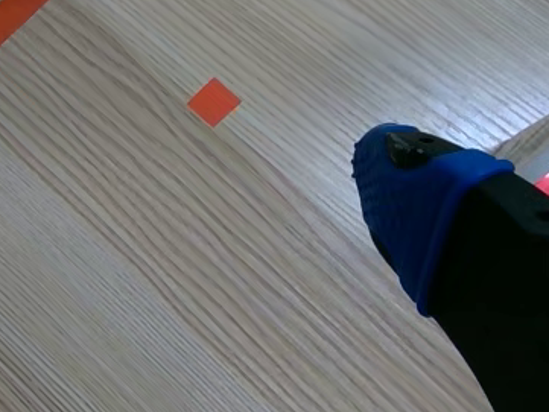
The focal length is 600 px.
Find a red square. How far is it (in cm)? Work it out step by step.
Location: (212, 102)
Edges: (200, 116), (227, 89)
Size in the image = √((227 − 200)² + (116 − 89)²) = 38 px
Actual size ≈ 1.9 cm
Distance from the camera = focal length × actual size ÷ size in the image = 600 × 1.9 ÷ 38 = 30.0 cm
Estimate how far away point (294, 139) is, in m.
0.292
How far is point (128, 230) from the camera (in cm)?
28.4
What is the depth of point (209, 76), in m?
0.304
